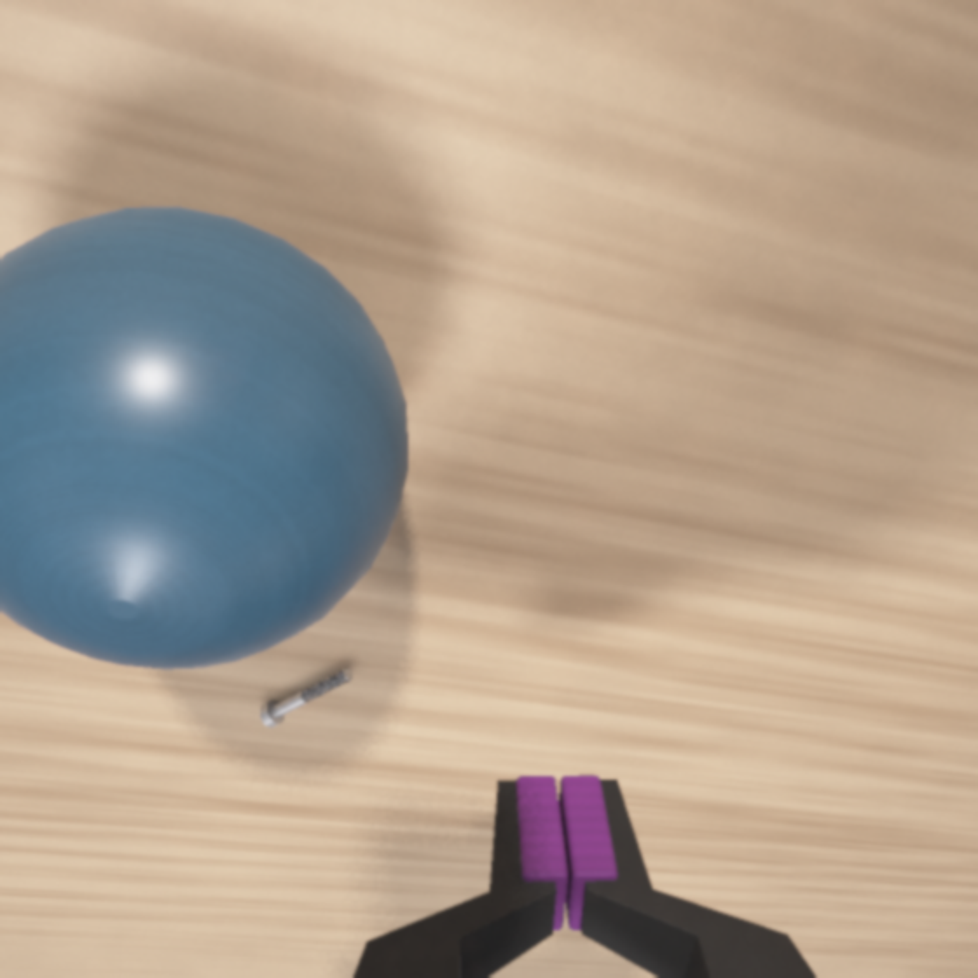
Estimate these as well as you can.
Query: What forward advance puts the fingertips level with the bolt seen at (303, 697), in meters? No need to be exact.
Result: 0.03 meters
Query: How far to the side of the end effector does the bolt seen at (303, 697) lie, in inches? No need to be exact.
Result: 2 inches to the left
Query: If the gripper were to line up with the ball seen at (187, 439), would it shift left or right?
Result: Left
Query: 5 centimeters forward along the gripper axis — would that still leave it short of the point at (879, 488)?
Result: No
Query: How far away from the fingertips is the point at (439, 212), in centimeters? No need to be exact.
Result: 10 centimeters
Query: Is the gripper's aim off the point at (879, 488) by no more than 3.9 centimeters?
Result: No
